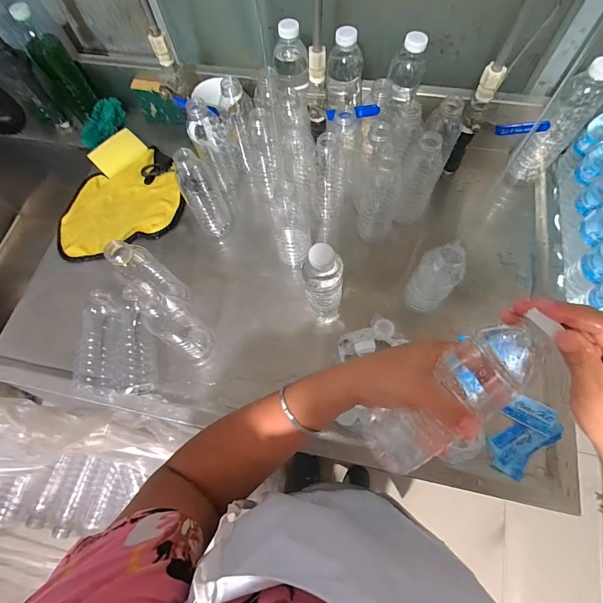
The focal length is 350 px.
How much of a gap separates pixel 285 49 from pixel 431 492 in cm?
135.0

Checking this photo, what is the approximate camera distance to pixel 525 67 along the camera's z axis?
2.031 feet

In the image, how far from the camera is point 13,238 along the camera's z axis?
1.143 m

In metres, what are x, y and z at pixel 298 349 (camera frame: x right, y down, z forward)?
(-0.006, 0.081, 0.597)

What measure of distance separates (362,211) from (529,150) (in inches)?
12.05

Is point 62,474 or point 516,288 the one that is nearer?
point 516,288

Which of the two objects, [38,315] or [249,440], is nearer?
[249,440]

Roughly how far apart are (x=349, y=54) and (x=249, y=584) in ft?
2.119

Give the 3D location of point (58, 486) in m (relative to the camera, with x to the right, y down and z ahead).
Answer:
(-0.500, 0.381, 0.725)

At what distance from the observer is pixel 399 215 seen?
602mm

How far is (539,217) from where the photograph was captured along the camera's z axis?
623 millimetres

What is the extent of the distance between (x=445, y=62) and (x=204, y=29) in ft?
1.540

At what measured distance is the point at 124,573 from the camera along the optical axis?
219 mm

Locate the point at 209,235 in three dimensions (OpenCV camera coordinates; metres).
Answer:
(-0.168, -0.120, 0.639)

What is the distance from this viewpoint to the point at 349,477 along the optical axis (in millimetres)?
1267

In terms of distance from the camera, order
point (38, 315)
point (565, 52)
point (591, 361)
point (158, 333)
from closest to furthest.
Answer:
1. point (591, 361)
2. point (158, 333)
3. point (565, 52)
4. point (38, 315)

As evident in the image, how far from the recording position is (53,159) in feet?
3.257

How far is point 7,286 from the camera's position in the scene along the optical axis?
43.41 inches

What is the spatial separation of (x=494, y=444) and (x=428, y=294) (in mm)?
227

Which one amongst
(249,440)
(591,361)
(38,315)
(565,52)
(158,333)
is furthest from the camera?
(38,315)

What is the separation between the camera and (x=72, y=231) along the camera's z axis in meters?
0.672

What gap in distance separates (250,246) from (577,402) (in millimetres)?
644

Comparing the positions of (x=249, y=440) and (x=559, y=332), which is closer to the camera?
(x=559, y=332)
